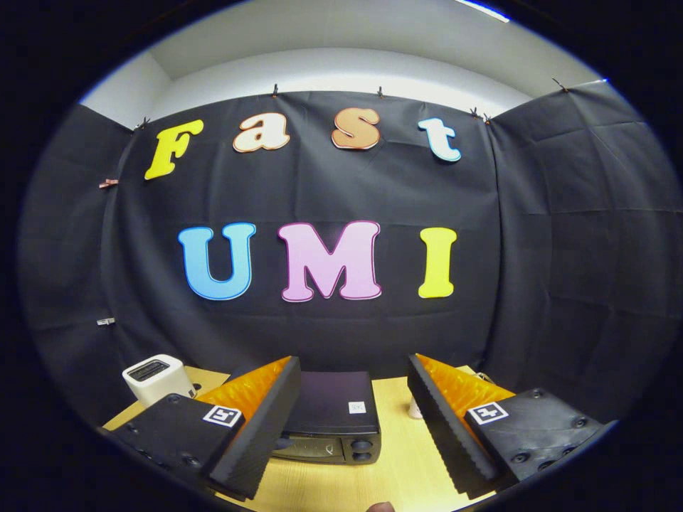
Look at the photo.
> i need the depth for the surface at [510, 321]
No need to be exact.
0.79 m or so.
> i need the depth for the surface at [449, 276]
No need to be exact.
0.89 m or so.
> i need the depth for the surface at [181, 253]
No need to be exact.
0.81 m or so.
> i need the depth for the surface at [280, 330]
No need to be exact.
0.84 m or so.
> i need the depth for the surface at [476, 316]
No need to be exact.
0.91 m or so.
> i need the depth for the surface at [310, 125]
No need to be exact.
0.84 m or so.
